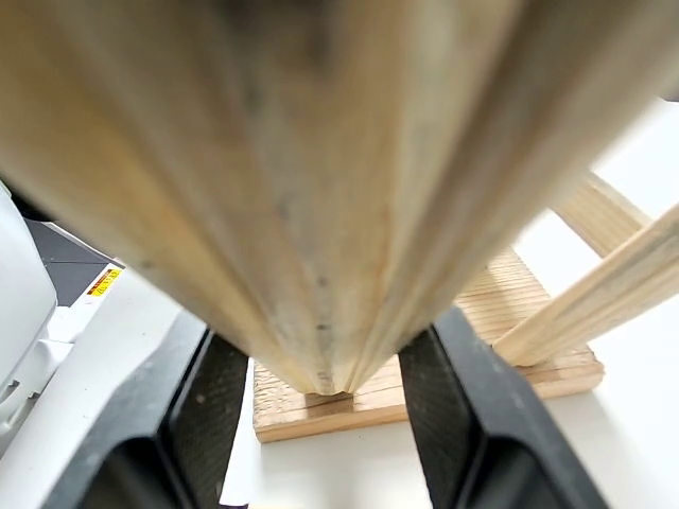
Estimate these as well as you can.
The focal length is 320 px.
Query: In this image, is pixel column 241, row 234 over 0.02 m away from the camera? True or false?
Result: true
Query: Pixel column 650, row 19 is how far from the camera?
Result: Approximately 2.9 cm.
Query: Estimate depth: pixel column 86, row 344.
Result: Around 27.3 cm.
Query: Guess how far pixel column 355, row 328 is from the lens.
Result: The camera is 6.5 cm from pixel column 355, row 328.
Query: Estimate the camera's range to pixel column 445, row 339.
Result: Roughly 6.7 cm from the viewpoint.
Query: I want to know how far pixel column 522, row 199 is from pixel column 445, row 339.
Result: approx 3.4 cm
